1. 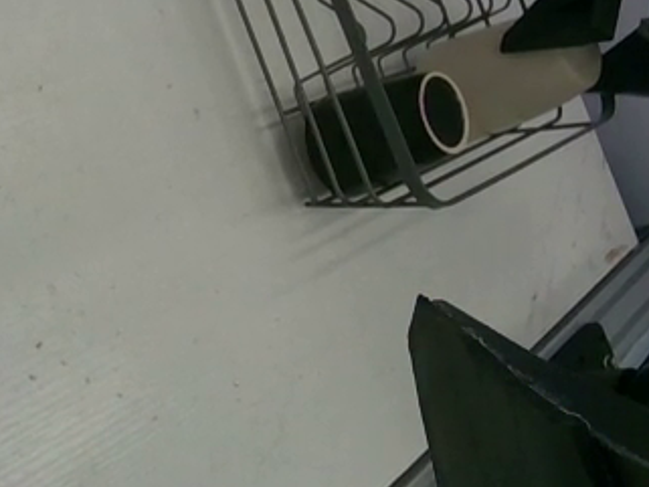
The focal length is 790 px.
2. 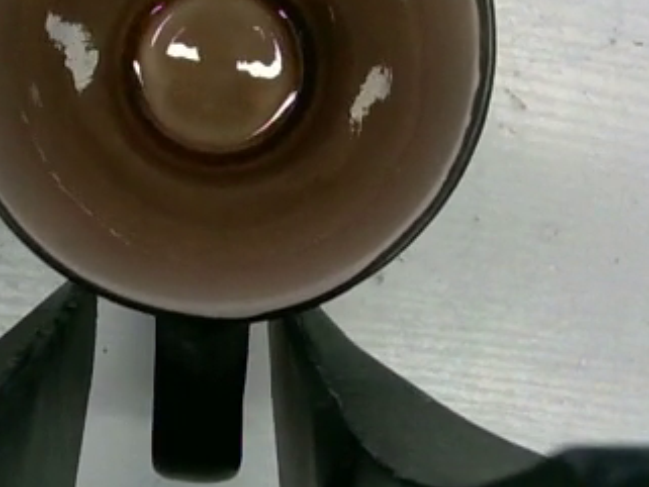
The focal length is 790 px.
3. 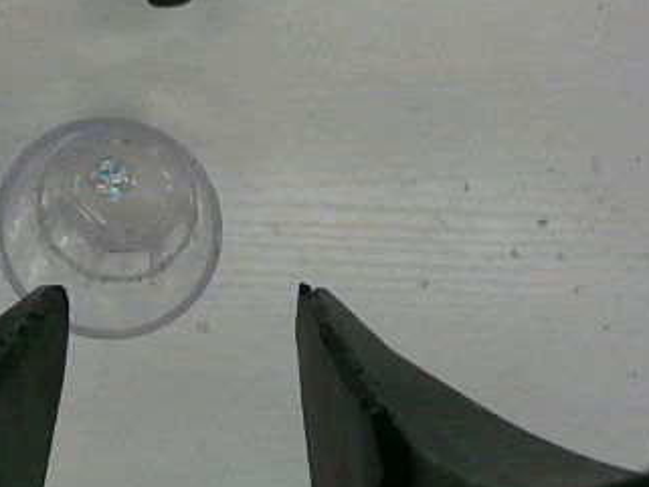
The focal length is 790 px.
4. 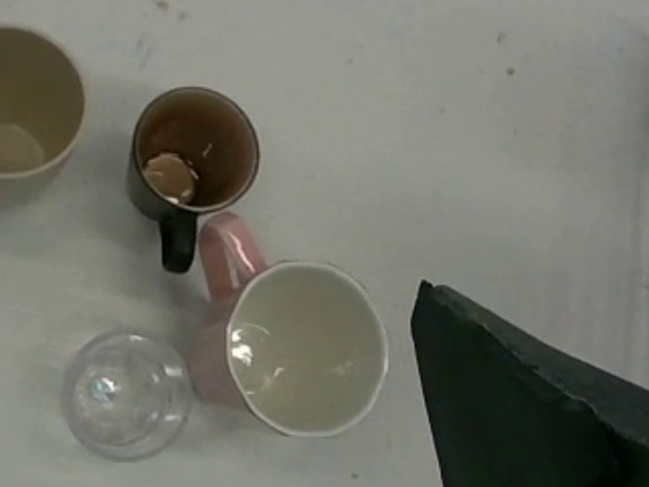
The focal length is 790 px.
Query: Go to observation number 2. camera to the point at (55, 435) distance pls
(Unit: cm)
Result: 10.9
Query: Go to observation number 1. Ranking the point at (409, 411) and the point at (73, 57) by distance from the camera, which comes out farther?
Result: point at (409, 411)
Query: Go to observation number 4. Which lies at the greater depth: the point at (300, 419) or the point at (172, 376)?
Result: point at (172, 376)
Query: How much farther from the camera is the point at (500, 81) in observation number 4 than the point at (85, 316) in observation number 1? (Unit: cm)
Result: 20.1
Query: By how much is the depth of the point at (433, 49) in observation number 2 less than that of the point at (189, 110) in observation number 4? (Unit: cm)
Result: 32.5
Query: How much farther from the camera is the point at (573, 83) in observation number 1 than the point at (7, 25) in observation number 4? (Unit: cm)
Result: 17.3
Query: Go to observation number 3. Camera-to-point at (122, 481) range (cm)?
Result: 31.0
